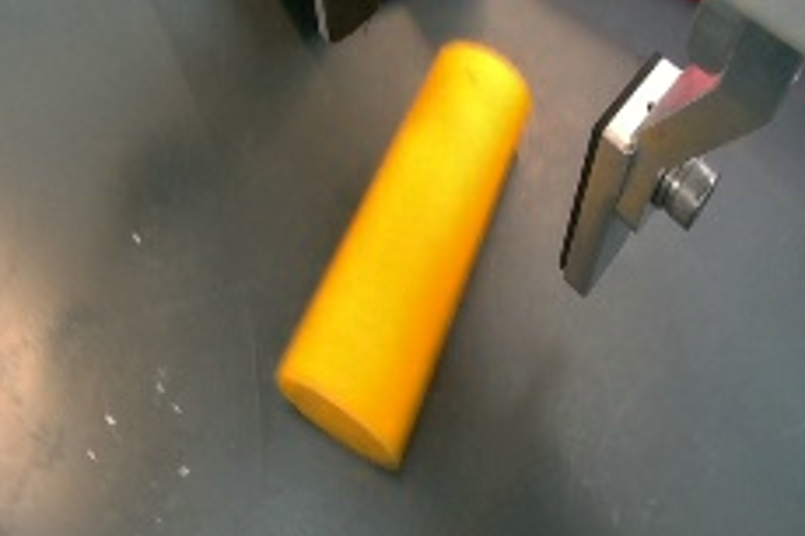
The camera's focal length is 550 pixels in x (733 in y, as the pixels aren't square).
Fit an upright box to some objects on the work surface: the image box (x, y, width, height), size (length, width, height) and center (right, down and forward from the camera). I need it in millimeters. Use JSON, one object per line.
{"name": "yellow cylinder", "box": [276, 42, 256, 427], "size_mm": [99, 34, 23], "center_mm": [6, -11, 161]}

